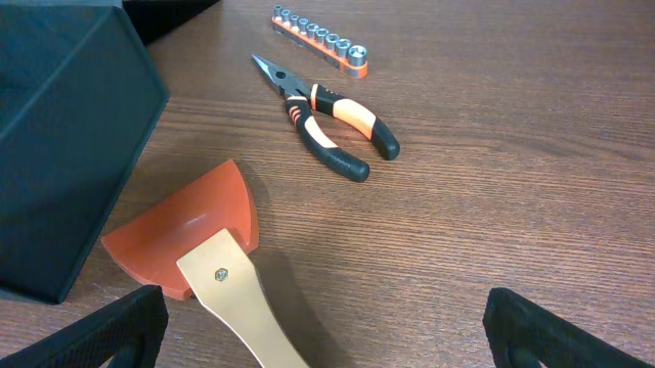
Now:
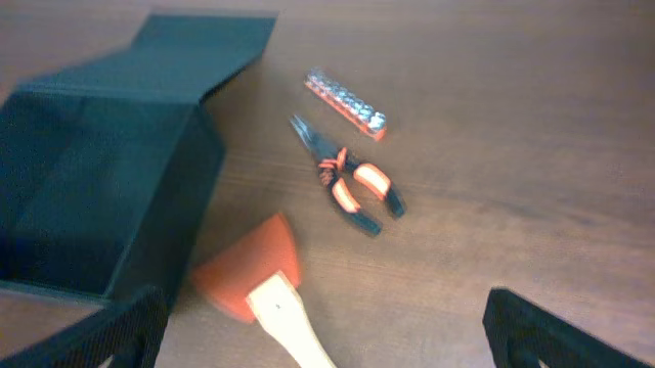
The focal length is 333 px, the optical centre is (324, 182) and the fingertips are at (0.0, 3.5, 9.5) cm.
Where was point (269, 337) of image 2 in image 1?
[211, 316]
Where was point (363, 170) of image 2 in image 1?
[343, 104]
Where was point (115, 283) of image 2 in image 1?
out of view
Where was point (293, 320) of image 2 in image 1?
[242, 292]
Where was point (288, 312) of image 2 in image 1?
[235, 282]
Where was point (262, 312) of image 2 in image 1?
[198, 283]
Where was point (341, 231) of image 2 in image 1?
[316, 177]
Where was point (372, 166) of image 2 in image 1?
[353, 101]
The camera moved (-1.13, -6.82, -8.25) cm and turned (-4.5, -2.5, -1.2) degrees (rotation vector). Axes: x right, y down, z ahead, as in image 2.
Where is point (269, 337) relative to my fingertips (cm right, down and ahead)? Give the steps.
In image 1: (211, 316)
Lens distortion: small
Without the rotation = (211, 316) rotated by (4.5, 2.5, 1.2) degrees = (227, 283)
Parallax in y = 283 - 337 = -54 px
Pixels from centre = 283 - 182 = 101 px
Depth = (focal length × move down - pixels from centre × move ahead) / parallax = (333 × (-6.82) - 101 × (-8.25)) / (-54) = (-2271.06 - (-833.25)) / (-54) = -1437.81 / (-54) = 26.6 cm
Right of the camera = (x - centre x) × depth / focal length = (269 - 324) × 26.6 / 333 = -4.4 cm
Down from the camera = (y - centre y) × depth / focal length = (337 - 182) × 26.6 / 333 = 12.4 cm
Offset = (right, down, depth) - fingertips = (-4.4, 12.4, 26.6) - (0.0, 3.5, 9.5) = (-4.4, 8.9, 17.1) cm
If I closed now, would that point be between the fingertips? no
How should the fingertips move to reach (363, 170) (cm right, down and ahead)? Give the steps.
In image 1: (343, 104)
Lens distortion: small
Without the rotation = (343, 104) rotated by (4.5, 2.5, 1.2) degrees = (360, 76)
Parallax in y = 76 - 170 = -94 px
Pixels from centre = 76 - 182 = -106 px
Depth = (focal length × move down - pixels from centre × move ahead) / parallax = (333 × (-6.82) - (-106) × (-8.25)) / (-94) = (-2271.06 - 874.5) / (-94) = -3145.56 / (-94) = 33.5 cm
Right of the camera = (x - centre x) × depth / focal length = (363 - 324) × 33.5 / 333 = 3.9 cm
Down from the camera = (y - centre y) × depth / focal length = (170 - 182) × 33.5 / 333 = -1.2 cm
Offset = (right, down, depth) - fingertips = (3.9, -1.2, 33.5) - (0.0, 3.5, 9.5) = (3.9, -4.7, 24.0) cm
If I closed now, would that point be between the fingertips? no
